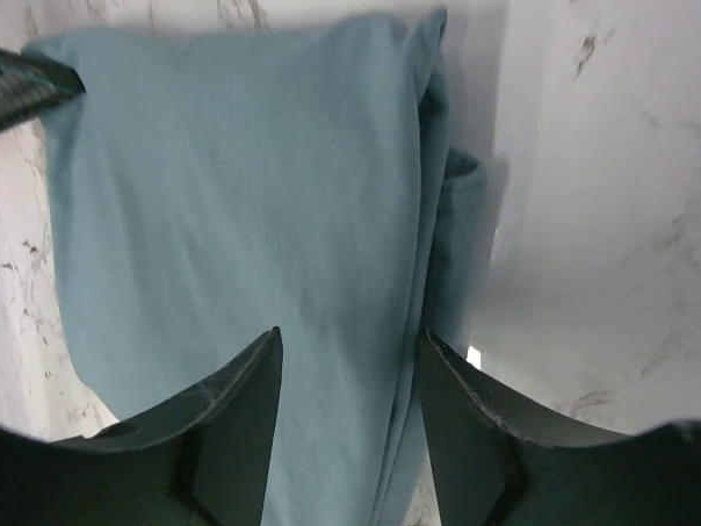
does the tool need to go right to center on the cloth at column 248, row 185

no

Forward distance along the gripper's axis, fingertips to the cloth at column 248, row 185?

around 2.2 inches

